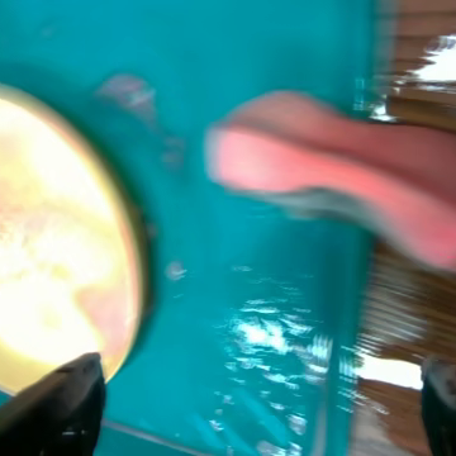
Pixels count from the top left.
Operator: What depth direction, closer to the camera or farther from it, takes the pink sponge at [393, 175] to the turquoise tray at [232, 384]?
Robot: farther
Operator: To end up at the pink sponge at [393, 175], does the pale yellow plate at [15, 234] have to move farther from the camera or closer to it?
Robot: closer
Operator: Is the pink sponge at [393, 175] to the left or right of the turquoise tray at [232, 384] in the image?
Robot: right
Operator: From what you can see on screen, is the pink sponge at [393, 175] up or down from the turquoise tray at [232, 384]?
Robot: up
